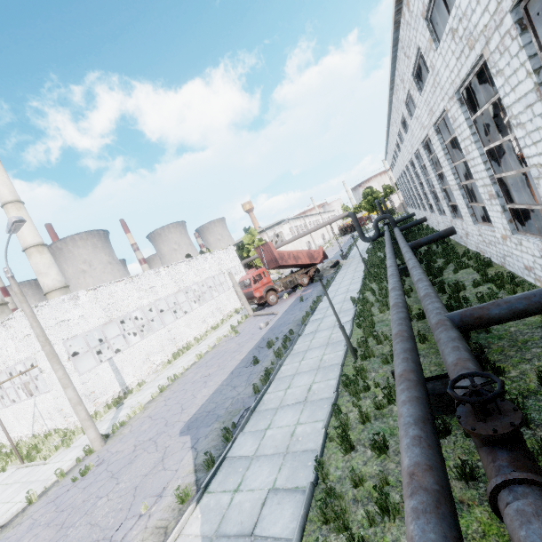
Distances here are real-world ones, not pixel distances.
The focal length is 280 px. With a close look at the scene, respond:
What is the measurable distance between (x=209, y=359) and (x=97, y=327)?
28.0 ft

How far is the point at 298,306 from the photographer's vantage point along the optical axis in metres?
22.5

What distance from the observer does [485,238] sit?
12.9 m

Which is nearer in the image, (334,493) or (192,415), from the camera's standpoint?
(334,493)

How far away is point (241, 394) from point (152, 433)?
163 inches

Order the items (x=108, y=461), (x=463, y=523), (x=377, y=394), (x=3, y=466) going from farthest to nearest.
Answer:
(x=3, y=466) > (x=108, y=461) > (x=377, y=394) > (x=463, y=523)

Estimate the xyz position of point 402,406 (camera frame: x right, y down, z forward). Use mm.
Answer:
(2342, 2423, 5083)

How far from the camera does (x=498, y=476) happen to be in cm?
325

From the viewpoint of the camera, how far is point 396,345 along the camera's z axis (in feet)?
23.6

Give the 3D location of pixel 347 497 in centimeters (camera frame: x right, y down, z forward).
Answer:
(135, 397, 499)

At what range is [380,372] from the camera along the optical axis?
28.5 ft

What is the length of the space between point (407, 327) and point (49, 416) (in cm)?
2216

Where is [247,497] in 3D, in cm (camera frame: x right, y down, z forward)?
(-52, 504, 633)

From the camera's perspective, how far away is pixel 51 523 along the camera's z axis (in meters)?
8.78

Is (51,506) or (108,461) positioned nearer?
(51,506)

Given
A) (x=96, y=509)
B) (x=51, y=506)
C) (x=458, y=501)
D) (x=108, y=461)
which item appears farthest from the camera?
(x=108, y=461)

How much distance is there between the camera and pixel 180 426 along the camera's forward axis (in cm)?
1131

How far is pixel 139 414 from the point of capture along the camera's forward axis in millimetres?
14750

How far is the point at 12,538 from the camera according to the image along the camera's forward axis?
354 inches

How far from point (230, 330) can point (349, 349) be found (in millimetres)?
15136

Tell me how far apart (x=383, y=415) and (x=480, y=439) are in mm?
3419

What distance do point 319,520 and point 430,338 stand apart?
6553mm
